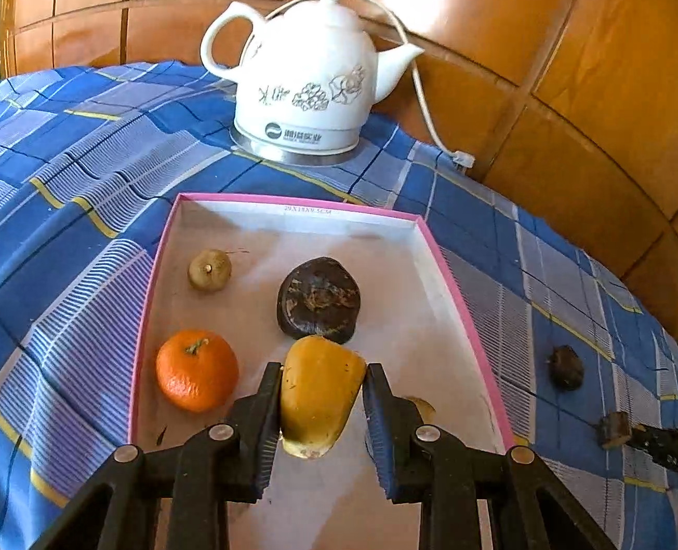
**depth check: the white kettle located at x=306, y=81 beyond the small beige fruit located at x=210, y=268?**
Yes.

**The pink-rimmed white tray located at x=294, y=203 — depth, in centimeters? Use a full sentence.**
The distance between the lens and the pink-rimmed white tray located at x=294, y=203 is 22.3 centimeters.

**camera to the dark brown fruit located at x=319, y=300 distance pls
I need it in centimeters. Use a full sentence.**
In camera coordinates, the dark brown fruit located at x=319, y=300 has a depth of 17.1 centimeters.

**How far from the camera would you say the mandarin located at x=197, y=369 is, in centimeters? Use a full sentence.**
In camera coordinates, the mandarin located at x=197, y=369 has a depth of 12.1 centimeters.

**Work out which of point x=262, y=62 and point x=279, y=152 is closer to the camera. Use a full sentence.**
Comparing point x=262, y=62 and point x=279, y=152, the smaller distance from the camera belongs to point x=262, y=62.

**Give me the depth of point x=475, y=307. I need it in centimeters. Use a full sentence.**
The image puts point x=475, y=307 at a depth of 25.1 centimeters.

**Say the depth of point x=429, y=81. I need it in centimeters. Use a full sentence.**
Point x=429, y=81 lies at roughly 38.7 centimeters from the camera.

